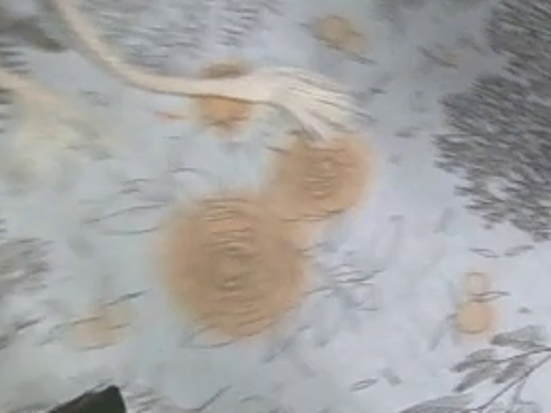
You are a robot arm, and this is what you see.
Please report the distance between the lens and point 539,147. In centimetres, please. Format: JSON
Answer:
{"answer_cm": 31.1}
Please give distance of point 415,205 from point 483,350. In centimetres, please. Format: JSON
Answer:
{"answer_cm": 5.2}
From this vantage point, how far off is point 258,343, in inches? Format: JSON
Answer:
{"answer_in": 10.9}
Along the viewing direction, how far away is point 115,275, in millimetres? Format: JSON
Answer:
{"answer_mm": 279}
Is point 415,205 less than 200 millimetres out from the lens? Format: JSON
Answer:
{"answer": false}
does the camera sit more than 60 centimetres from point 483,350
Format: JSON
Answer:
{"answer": false}
